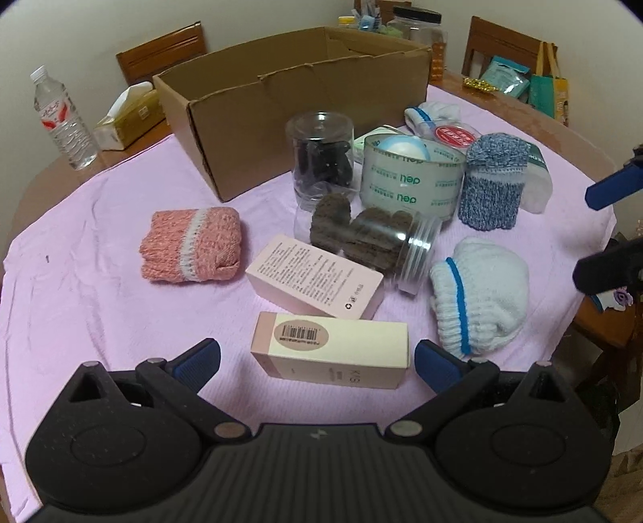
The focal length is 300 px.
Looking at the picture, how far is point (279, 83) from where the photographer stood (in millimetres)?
201

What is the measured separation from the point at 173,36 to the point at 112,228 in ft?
3.570

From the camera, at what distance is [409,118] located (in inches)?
11.40

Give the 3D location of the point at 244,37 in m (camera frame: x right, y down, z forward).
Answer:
(-0.338, -1.090, 1.050)

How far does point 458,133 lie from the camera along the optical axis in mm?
236

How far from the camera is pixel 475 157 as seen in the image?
0.184 metres

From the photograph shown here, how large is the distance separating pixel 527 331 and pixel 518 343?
0.50 inches

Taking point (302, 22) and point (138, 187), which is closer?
point (138, 187)

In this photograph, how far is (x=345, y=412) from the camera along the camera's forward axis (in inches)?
5.94

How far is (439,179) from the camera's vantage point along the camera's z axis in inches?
7.03

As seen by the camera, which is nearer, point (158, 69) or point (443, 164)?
point (443, 164)

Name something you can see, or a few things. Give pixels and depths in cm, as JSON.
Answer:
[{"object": "pink box", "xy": [315, 281], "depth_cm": 17.3}, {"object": "cream box", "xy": [331, 349], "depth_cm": 13.4}, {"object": "pink knitted roll", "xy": [191, 249], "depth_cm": 19.0}]

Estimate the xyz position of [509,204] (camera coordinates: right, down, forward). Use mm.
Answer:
(148, -52, 193)

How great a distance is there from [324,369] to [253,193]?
179mm

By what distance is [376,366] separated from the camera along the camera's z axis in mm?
128

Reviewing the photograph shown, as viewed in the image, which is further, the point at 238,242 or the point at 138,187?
the point at 138,187

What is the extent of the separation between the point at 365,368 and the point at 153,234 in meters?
0.175

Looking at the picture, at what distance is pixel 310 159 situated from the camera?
204 mm
